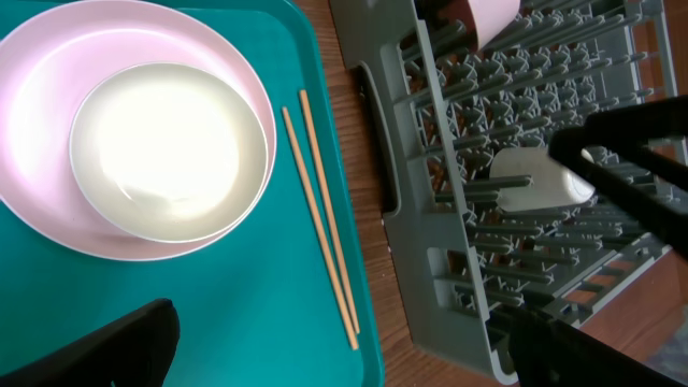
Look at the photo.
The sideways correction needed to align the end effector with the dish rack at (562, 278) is 0.255 meters right.
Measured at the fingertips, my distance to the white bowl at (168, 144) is 0.228 meters.
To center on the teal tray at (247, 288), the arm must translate left.
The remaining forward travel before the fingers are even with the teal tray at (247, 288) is 0.158 meters.
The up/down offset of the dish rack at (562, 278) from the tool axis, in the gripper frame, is 0.195 meters down.
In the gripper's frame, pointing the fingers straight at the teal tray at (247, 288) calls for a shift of 0.081 meters left and 0.129 meters down.
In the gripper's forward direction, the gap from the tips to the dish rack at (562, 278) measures 0.250 meters.
